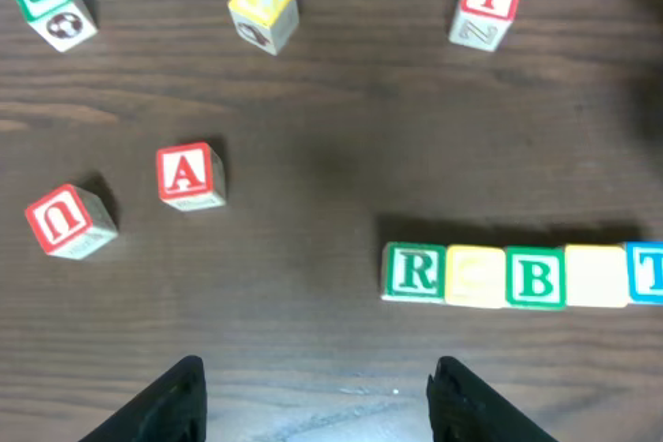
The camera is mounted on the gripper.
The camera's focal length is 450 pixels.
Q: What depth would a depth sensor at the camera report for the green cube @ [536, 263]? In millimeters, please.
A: 226
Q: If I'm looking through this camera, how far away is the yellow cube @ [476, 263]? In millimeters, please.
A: 228
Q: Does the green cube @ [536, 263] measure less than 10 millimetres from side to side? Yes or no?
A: no
